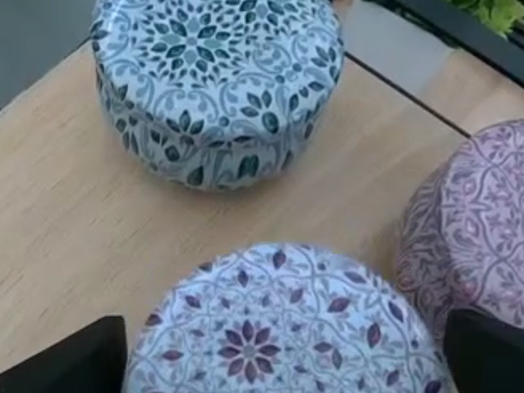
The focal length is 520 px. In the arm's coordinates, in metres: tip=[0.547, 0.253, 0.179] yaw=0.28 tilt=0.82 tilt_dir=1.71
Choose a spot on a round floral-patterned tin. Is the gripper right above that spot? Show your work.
Round floral-patterned tin: pixel (286, 371)
Going straight down, the gripper lands at: (282, 330)
Offset right in the image ≈ -0.002 m
Offset up in the image ≈ -0.011 m
Image right, in the arm's axes = (cos(yaw), sin(yaw)) = (cos(0.28), sin(0.28)) = (0.961, 0.276)
Image up, in the arm's axes = (-sin(yaw), cos(yaw)) = (-0.276, 0.961)
Move = offset right × image right + offset up × image up = -0.002 × (0.961, 0.276) + (-0.011) × (-0.276, 0.961) = (0.001, -0.011) m
Goal = tip + move = (0.547, 0.253) + (0.001, -0.011) = (0.548, 0.242) m
Length of the move = √(0.001² + (-0.011)²) = 0.011 m
Lined up (within 0.02 m)? 0.011 < 0.02, so yes
